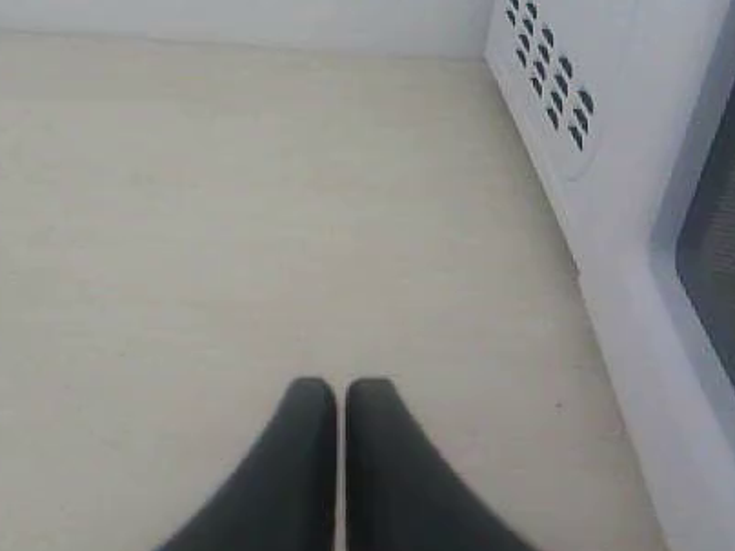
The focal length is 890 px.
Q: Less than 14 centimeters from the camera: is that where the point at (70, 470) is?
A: No.
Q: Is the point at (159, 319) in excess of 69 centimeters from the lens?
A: No.
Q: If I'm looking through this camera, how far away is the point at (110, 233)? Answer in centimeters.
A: 45.4 centimeters.
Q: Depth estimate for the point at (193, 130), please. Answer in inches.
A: 21.6 inches.
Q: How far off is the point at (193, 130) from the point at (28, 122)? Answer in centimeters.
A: 9.9 centimeters.
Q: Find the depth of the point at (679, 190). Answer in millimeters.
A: 351 millimeters.
